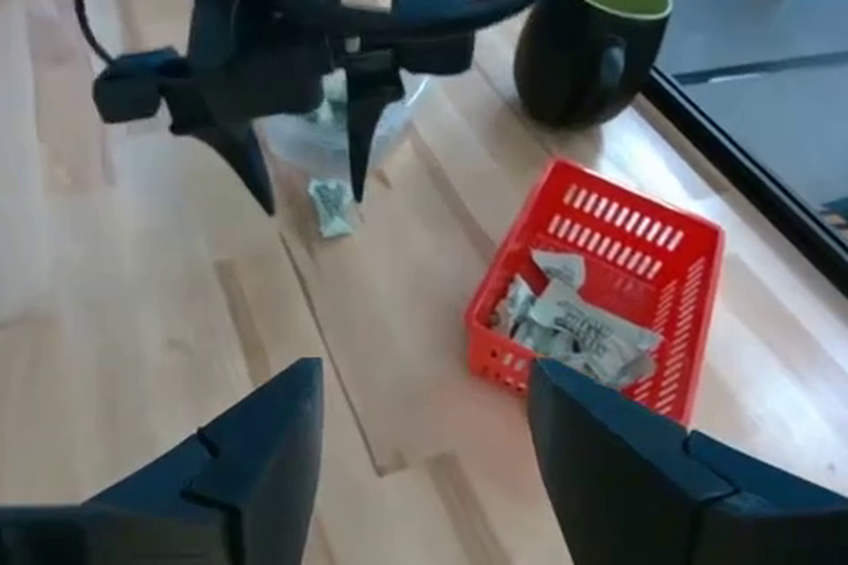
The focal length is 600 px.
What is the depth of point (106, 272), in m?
0.343
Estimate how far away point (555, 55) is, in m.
0.434
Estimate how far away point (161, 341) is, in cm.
32.1
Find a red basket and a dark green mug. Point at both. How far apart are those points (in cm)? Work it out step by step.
Red basket: pixel (648, 246), depth: about 37.8 cm
Dark green mug: pixel (595, 26), depth: about 40.6 cm
Gap across the image: about 15.5 cm
Depth gap = 40.6 - 37.8 = 2.8 cm
Total distance = sqrt(gap across the image^2 + depth gap^2) = sqrt(15.5^2 + 2.8^2) = 15.8 cm
